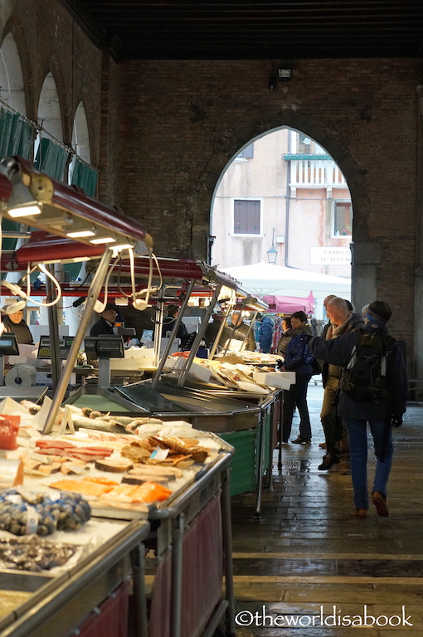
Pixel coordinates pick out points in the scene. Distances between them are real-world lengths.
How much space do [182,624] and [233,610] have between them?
2.87ft

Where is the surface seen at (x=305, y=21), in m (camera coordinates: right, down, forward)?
(1.56, -4.93, 13.98)

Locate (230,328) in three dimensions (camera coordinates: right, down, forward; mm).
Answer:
(241, 118, 10414)

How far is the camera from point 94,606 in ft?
6.96

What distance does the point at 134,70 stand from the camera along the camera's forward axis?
16.0 metres

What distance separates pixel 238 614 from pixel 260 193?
28.8 meters

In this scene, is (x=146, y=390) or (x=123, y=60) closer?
(x=146, y=390)

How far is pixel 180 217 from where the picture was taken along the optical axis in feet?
52.1

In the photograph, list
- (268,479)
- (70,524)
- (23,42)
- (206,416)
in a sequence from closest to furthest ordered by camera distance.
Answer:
(70,524), (206,416), (268,479), (23,42)

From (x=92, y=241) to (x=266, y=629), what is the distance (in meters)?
2.00

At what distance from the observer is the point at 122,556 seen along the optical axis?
2254 mm

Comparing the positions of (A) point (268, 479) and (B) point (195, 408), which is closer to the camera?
(B) point (195, 408)

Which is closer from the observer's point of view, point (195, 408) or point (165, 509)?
point (165, 509)

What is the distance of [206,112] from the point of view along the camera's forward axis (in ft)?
51.7

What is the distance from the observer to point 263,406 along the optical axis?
19.6 feet

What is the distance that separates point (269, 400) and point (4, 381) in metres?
2.02

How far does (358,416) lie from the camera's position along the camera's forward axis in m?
5.92

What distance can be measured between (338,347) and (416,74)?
10891 mm

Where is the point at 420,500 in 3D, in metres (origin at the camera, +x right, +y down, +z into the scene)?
(1.68, 1.46, 6.78)

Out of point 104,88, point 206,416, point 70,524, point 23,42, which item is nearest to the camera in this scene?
point 70,524

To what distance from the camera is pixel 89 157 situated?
48.2 ft

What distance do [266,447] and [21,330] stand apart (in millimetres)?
4007

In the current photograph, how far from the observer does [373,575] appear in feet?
15.5
